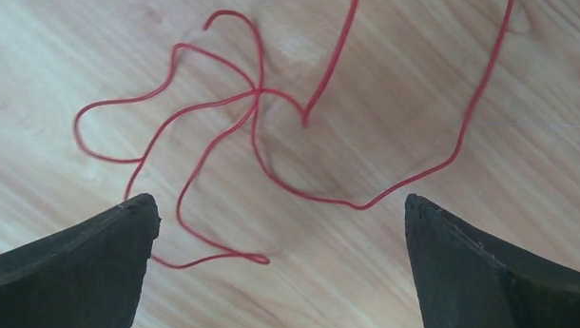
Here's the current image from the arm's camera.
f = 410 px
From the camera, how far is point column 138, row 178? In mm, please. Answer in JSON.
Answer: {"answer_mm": 217}
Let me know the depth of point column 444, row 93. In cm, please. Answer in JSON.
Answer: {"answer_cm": 17}
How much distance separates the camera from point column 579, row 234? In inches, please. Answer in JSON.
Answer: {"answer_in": 8}
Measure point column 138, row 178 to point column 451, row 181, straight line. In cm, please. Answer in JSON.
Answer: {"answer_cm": 16}
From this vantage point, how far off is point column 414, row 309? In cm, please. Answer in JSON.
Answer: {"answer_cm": 23}
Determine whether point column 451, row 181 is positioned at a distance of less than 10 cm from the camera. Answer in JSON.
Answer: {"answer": false}
